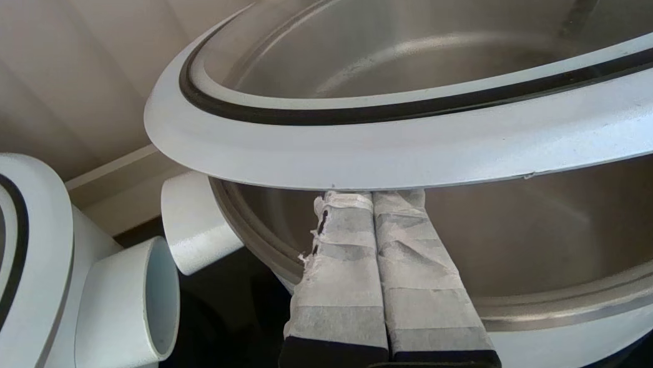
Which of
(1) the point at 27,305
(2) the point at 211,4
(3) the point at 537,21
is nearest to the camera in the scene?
(1) the point at 27,305

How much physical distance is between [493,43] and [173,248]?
11.98 inches

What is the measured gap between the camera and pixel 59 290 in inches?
7.96

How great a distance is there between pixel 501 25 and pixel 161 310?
1.108 ft

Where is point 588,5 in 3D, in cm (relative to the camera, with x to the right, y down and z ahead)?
(19.3, -13.1, 29.4)

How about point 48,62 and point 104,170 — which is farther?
point 104,170

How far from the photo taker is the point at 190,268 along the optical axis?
24.7 cm

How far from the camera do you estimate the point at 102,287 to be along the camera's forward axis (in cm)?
22.8

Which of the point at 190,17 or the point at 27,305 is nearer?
the point at 27,305

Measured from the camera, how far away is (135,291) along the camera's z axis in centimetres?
22.2

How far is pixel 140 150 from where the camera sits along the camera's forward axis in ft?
1.400

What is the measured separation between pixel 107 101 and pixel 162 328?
10.49 inches

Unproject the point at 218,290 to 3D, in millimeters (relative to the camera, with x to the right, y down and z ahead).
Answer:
(-88, 87, 332)

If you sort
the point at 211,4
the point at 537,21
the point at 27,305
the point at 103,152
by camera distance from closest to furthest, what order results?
the point at 27,305 < the point at 537,21 < the point at 211,4 < the point at 103,152

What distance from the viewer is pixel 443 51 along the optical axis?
0.363 meters

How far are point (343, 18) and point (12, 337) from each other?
1.004ft

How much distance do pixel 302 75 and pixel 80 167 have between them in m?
0.271

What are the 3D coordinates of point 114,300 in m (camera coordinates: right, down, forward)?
(-0.115, 0.063, 0.220)

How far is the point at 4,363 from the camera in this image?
17.8 centimetres

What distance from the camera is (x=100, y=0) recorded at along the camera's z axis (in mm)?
340

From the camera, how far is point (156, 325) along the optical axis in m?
0.220

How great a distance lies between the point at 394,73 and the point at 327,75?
6.0cm

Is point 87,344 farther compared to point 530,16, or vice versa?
point 530,16
